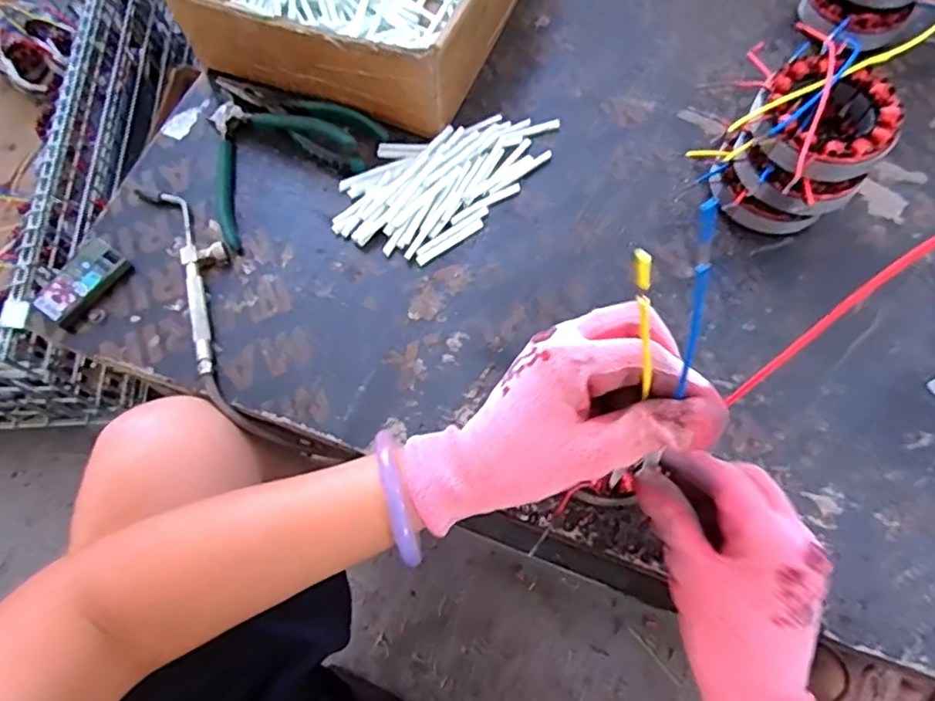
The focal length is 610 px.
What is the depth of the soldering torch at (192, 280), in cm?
46.2
